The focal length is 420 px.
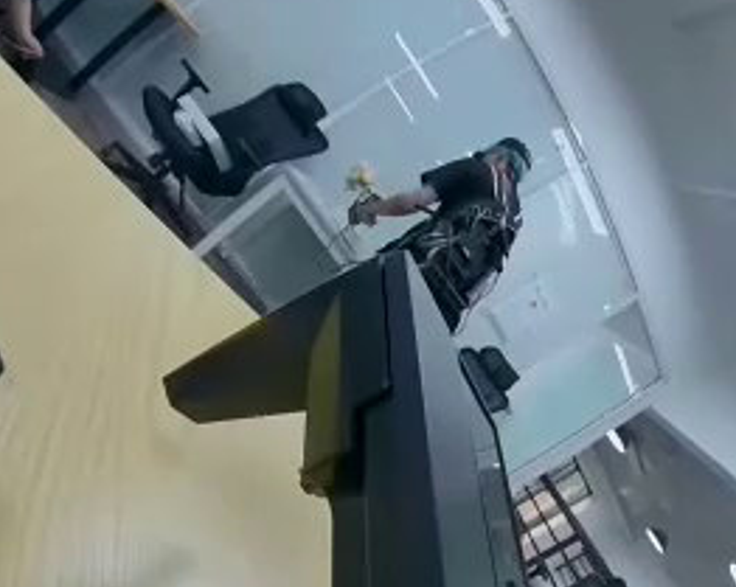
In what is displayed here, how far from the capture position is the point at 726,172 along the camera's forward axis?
8.473ft

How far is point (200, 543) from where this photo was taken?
7.68 inches

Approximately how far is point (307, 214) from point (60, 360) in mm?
1661

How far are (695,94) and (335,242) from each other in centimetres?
288.4

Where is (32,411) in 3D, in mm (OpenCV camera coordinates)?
(-153, 45, 162)

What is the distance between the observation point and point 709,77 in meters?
2.387

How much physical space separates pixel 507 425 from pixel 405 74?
2721mm

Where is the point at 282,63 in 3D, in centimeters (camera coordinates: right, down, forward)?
(-52.1, -140.7, 253.6)

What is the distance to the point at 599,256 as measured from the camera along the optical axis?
2.981 metres

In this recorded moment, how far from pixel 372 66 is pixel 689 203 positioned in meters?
2.555

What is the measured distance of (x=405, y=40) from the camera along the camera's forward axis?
8.430ft

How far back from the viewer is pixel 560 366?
319.4 centimetres

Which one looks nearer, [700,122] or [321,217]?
[321,217]

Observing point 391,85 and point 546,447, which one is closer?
point 391,85

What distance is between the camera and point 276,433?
354 millimetres

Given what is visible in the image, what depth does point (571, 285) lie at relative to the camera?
119.09 inches

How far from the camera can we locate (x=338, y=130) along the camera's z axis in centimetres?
265.6

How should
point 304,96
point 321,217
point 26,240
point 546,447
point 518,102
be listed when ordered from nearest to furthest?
point 26,240, point 321,217, point 304,96, point 518,102, point 546,447

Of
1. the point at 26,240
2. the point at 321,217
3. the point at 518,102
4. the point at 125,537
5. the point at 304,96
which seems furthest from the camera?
the point at 518,102

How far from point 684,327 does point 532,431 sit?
5.421 feet

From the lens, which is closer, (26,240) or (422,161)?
(26,240)

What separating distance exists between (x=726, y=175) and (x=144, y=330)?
3740 millimetres

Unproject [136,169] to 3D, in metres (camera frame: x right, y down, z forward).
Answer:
(-1.103, -0.627, 1.970)
